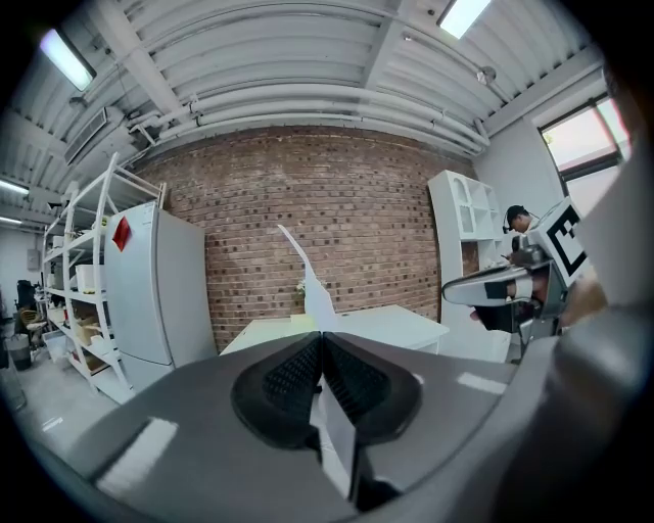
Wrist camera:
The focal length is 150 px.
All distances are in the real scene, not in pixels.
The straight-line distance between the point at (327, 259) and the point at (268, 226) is 0.55 m.
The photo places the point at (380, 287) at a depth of 1.29 m.
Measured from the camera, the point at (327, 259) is 1.23 m away.
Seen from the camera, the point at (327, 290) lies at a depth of 1.22 m.
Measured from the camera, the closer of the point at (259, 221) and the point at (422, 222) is the point at (259, 221).
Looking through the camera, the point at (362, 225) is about 1.29 m away.
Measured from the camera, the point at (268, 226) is 1.18 m away.
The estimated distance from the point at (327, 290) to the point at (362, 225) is 0.63 m.
